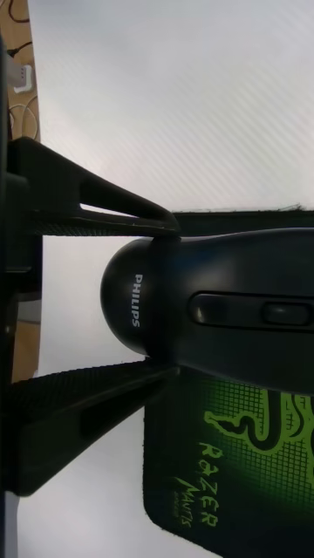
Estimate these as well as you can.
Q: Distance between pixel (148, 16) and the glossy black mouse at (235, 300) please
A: 9.5 inches.
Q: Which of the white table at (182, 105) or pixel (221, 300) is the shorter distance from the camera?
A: Pixel (221, 300).
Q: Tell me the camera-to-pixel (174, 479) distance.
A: 9.5 inches.
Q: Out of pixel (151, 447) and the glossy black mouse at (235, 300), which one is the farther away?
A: Pixel (151, 447).
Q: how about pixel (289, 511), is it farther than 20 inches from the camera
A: No.
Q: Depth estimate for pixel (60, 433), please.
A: 2.8 inches.
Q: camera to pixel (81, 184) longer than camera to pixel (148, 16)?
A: No.
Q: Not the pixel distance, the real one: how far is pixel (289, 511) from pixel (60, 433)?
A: 8.8 inches.
